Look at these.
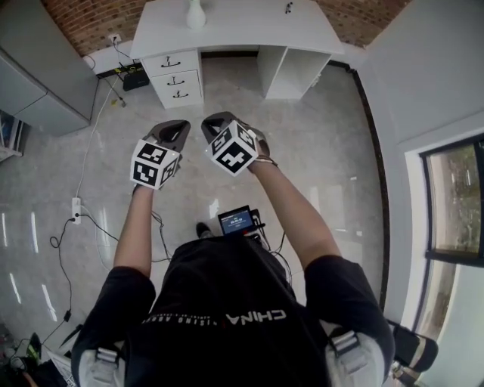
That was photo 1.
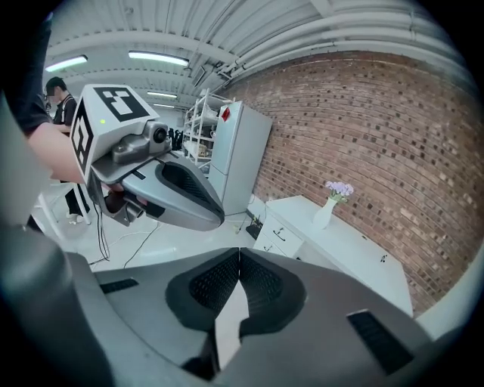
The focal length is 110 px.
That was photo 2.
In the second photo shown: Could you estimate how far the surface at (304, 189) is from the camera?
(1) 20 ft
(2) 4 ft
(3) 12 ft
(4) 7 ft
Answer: 2
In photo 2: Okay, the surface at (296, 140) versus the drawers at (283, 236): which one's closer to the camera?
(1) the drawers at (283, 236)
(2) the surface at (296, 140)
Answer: 1
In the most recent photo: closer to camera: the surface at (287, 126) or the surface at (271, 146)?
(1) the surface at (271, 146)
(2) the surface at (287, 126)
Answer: 2
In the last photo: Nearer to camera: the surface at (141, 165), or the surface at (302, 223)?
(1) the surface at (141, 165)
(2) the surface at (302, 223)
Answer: 1
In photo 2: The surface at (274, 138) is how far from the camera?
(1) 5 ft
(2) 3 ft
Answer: 1
